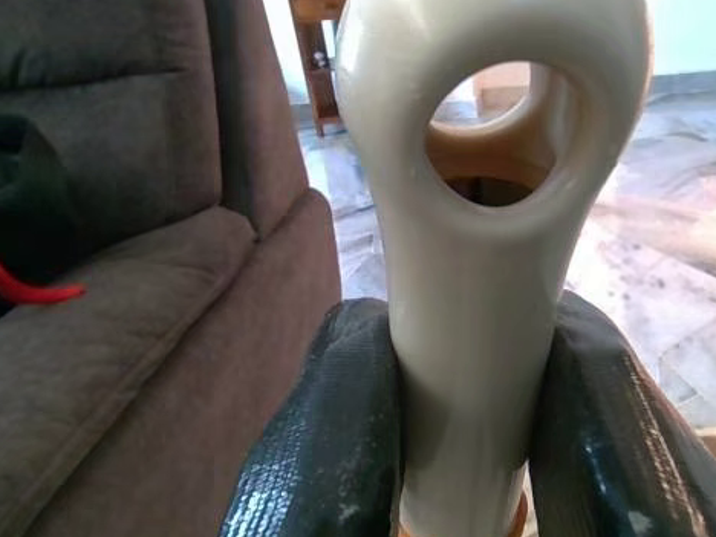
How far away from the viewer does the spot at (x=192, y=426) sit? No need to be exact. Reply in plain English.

In camera coordinates, the spot at (x=192, y=426) has a depth of 708 millimetres.

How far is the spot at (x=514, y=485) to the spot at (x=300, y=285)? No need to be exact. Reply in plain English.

distance from the spot at (x=514, y=485) to the spot at (x=300, y=285) is roughly 885 millimetres

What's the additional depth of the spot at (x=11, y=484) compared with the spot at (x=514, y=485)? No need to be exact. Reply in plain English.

Subtracting the depth of the spot at (x=514, y=485) from that of the spot at (x=11, y=484) gives 394 millimetres.

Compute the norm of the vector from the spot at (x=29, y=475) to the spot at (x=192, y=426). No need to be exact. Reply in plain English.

The spot at (x=29, y=475) and the spot at (x=192, y=426) sit about 221 millimetres from each other.

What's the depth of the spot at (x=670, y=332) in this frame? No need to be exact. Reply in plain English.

Measured from the camera, the spot at (x=670, y=332) is 1224 millimetres away.

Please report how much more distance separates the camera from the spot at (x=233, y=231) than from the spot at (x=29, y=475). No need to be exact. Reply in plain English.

The difference in camera distance, the spot at (x=233, y=231) minus the spot at (x=29, y=475), is 372 millimetres.

